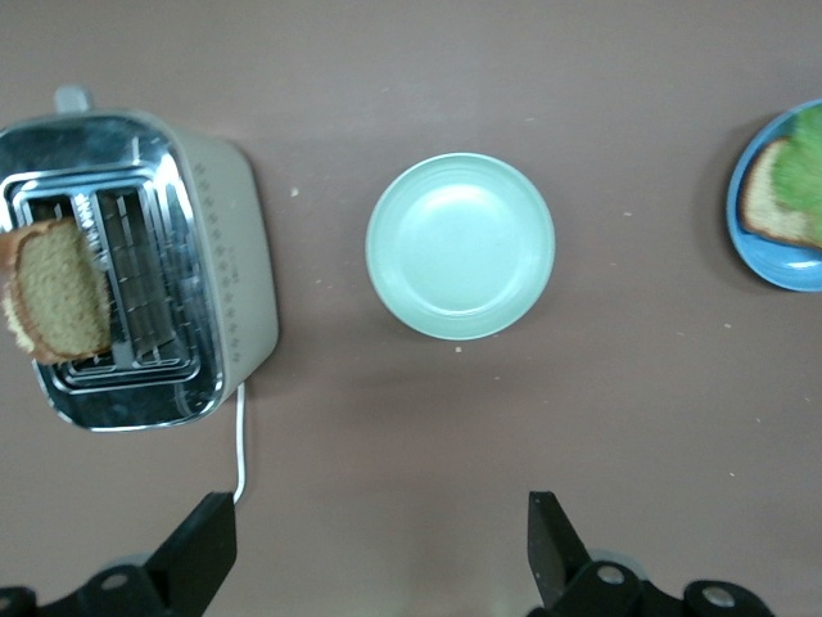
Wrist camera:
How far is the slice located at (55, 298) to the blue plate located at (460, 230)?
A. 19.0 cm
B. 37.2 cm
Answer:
B
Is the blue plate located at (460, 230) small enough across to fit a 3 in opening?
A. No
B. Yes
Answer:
A
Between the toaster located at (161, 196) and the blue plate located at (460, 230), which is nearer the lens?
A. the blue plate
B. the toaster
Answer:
B
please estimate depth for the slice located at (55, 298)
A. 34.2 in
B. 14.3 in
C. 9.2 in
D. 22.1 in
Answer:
B
